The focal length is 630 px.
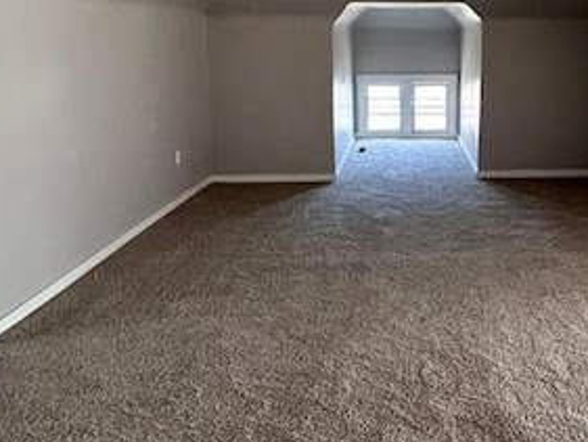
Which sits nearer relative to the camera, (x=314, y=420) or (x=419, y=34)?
(x=314, y=420)

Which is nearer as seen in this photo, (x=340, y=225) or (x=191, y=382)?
(x=191, y=382)

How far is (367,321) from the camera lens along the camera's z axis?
3.25m

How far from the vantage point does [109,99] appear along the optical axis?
4.31 metres

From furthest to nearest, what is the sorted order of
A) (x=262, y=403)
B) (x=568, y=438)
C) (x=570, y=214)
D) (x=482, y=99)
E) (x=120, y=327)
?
(x=482, y=99)
(x=570, y=214)
(x=120, y=327)
(x=262, y=403)
(x=568, y=438)

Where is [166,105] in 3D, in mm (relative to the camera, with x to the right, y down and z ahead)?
(-940, -915, 5153)

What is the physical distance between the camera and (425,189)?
18.2ft

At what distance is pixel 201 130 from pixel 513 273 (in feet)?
10.7

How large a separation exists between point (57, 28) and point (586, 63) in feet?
14.3

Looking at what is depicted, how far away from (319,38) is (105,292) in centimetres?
298

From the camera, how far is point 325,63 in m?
5.79

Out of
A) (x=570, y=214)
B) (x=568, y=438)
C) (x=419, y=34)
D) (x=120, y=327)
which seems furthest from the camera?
(x=419, y=34)

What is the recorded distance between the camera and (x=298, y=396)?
270 cm

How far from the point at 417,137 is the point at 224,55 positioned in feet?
10.2

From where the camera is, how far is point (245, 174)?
618 centimetres

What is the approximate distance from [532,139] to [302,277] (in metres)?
3.06

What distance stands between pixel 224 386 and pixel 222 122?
11.9 ft

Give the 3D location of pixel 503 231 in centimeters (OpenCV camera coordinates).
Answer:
(148, 8, 436)

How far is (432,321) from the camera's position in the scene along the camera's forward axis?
3187mm

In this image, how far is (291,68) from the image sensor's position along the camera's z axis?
582 centimetres

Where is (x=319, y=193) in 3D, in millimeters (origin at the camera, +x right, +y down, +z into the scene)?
(243, -254, 5626)

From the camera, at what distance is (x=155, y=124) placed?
500cm
